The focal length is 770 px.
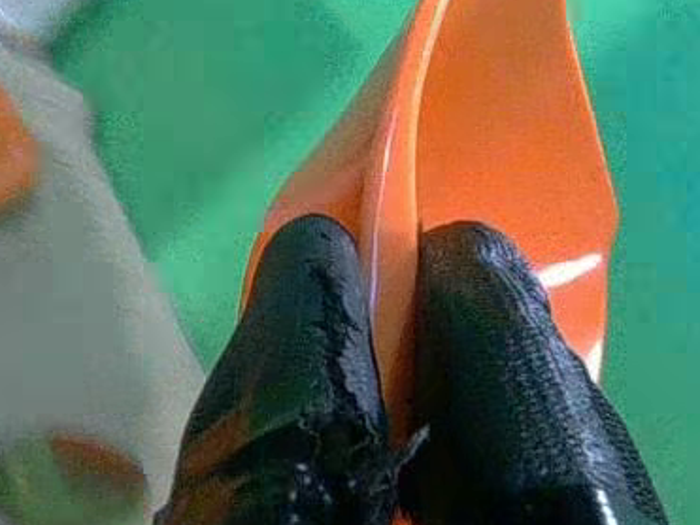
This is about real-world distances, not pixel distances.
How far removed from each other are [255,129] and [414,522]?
1.296 ft

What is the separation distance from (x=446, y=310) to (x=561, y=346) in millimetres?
12

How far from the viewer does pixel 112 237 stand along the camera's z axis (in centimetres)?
42.7

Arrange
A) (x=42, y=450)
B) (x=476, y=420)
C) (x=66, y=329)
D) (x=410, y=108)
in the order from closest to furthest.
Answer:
(x=476, y=420) → (x=410, y=108) → (x=42, y=450) → (x=66, y=329)

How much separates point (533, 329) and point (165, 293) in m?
0.383

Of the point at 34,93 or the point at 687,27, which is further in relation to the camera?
the point at 34,93

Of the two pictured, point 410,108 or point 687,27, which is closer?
point 410,108

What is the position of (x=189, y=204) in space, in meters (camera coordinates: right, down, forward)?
(-0.097, -0.035, 0.458)

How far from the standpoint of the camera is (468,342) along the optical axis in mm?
71

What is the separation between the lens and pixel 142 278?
1.388 ft

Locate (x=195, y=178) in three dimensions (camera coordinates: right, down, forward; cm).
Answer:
(-9.5, -5.1, 46.0)

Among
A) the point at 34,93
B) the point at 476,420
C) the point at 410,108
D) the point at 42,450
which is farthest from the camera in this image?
the point at 34,93

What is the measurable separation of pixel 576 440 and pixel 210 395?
0.031 metres

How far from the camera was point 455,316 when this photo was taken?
74 millimetres

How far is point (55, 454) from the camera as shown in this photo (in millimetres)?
276

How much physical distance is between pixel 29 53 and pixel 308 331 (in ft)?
1.562

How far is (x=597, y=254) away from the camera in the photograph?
0.222 m

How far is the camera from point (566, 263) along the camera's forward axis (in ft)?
0.704

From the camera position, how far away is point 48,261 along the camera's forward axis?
0.360 m

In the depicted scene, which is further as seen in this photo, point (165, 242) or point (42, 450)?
point (165, 242)

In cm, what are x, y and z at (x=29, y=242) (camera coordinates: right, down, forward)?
(-15.2, -1.0, 35.7)

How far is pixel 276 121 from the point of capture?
447 mm

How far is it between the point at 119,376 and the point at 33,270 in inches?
2.45
